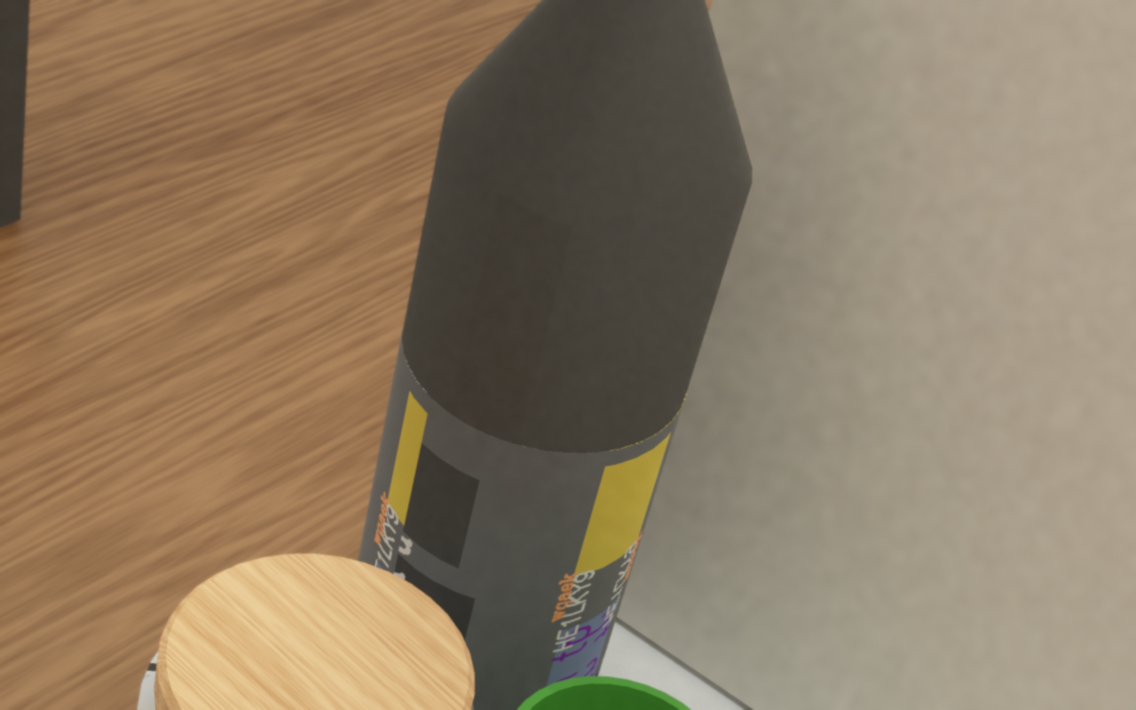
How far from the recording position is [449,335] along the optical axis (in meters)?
0.561

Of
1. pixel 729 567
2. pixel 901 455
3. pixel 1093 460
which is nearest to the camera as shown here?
pixel 1093 460

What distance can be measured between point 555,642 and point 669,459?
94 millimetres

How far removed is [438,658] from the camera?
52.2 cm

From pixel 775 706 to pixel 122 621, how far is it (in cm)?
108.2

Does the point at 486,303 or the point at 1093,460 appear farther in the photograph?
the point at 1093,460

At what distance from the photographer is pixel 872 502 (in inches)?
25.41

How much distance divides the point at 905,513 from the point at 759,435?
0.056 meters

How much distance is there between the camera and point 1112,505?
59.2cm

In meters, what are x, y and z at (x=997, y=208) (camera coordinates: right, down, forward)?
(0.123, -0.042, 0.573)

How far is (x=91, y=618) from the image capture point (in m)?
1.684

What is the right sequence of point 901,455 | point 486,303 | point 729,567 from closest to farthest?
point 486,303, point 901,455, point 729,567

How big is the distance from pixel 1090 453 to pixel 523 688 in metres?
0.191

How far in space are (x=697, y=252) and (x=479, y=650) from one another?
0.517ft

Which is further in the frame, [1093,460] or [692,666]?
[692,666]

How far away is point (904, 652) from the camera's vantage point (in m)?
0.664

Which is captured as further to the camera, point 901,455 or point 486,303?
point 901,455

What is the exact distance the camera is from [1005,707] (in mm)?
648

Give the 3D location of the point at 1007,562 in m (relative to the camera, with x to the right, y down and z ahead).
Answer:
(0.138, 0.065, 0.623)

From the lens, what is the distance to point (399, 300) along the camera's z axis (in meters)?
2.115

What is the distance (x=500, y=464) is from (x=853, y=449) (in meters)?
0.130

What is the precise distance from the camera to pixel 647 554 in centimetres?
71.6

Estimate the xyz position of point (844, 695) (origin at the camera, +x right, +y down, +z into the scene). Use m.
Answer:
(0.095, 0.117, 0.688)
